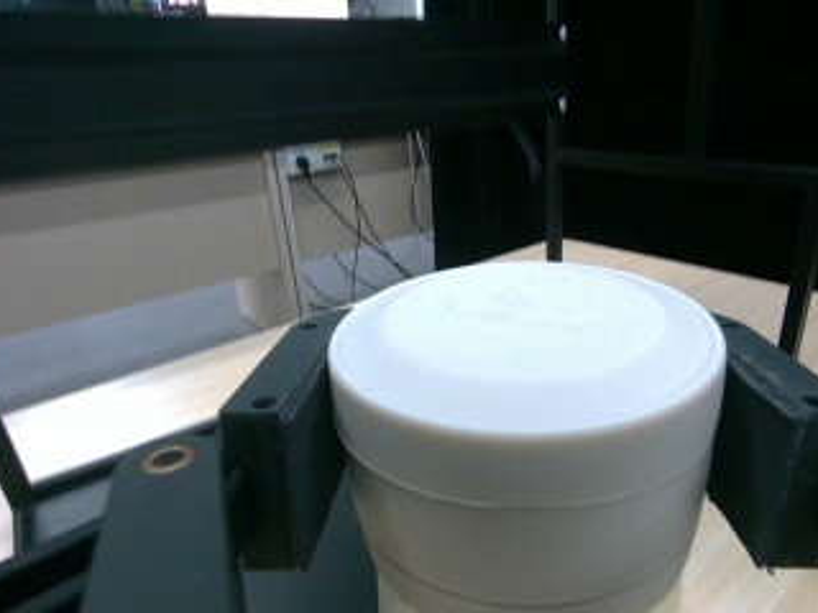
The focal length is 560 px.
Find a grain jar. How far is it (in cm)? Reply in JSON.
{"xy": [525, 422], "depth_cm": 6.4}
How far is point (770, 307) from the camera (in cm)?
42.2
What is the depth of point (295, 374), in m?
0.081
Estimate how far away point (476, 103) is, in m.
0.332
